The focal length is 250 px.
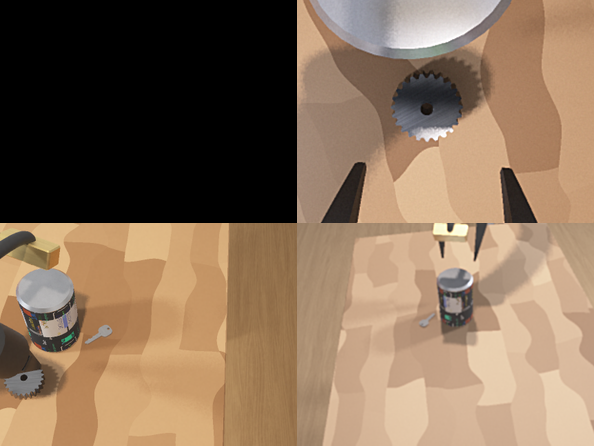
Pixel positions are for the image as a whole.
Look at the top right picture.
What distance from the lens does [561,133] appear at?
21.6cm

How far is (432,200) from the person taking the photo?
0.24 m

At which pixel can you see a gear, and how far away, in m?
(424,116), 0.188 m

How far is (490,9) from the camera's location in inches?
2.86

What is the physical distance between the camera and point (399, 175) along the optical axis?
0.22 m

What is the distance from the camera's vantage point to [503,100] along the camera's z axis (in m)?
0.20

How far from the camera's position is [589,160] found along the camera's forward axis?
0.23 meters

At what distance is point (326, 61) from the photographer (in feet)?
0.59

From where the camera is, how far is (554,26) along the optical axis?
0.592 feet
